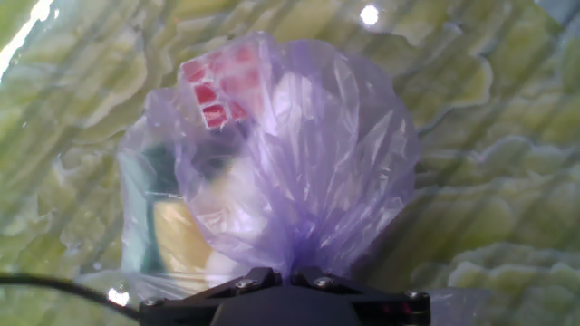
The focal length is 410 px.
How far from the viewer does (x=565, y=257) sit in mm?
363

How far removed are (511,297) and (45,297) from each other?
1.345 ft

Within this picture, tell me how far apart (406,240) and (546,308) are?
0.455 feet

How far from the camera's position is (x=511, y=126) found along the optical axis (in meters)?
0.359

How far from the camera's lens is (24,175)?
0.358 m

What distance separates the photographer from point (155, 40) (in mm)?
355

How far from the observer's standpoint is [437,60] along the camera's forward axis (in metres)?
0.357

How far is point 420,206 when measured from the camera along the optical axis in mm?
360

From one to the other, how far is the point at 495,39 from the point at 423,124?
96 mm

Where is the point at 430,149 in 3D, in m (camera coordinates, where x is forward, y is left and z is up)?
(0.359, -0.120, 0.008)

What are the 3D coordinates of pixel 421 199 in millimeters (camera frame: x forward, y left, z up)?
(360, -113, -35)

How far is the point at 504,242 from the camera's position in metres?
0.361

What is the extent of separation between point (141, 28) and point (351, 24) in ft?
0.593

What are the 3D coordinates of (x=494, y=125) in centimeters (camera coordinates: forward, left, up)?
(35.9, -17.6, 3.0)

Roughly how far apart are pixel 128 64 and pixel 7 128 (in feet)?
0.390

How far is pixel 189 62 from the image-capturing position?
318 millimetres

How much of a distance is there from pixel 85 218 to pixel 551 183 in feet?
1.340

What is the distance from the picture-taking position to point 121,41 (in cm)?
35.5
